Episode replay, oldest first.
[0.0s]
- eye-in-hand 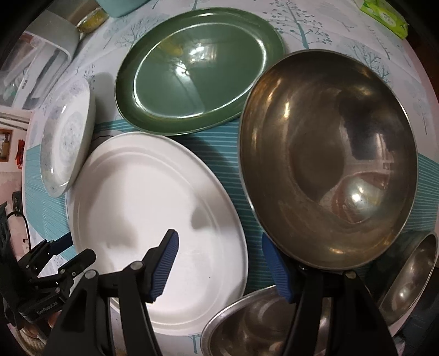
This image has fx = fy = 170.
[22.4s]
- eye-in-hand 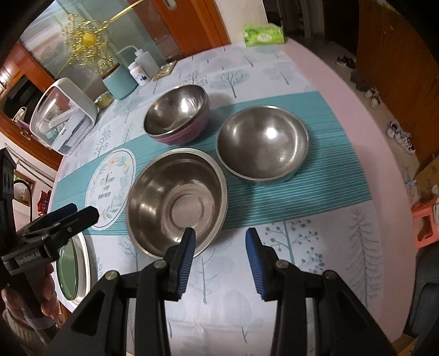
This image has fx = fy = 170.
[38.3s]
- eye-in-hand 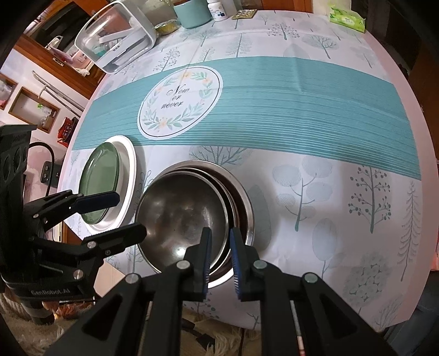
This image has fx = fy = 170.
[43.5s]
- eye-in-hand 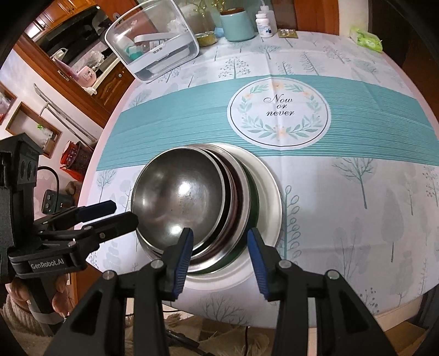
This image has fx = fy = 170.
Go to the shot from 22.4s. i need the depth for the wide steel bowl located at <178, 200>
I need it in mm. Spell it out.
Two hundred forty-six millimetres.
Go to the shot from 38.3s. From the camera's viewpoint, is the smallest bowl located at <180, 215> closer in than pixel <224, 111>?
Yep.
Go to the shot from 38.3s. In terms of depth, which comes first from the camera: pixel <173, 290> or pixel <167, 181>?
Pixel <173, 290>.
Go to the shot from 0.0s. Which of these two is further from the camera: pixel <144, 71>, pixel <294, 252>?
Pixel <144, 71>.
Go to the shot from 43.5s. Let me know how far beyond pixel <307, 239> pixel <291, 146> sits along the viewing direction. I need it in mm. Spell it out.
Fifty-one millimetres.
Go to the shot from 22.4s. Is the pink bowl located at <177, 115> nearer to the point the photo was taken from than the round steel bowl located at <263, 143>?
Nope.
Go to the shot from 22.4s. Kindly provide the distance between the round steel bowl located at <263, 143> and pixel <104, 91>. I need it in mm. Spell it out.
Eight hundred fifty-five millimetres.
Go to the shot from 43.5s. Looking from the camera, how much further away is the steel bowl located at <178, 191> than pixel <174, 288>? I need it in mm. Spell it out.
One hundred six millimetres.
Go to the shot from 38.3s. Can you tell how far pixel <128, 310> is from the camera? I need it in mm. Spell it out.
Forty-five millimetres.
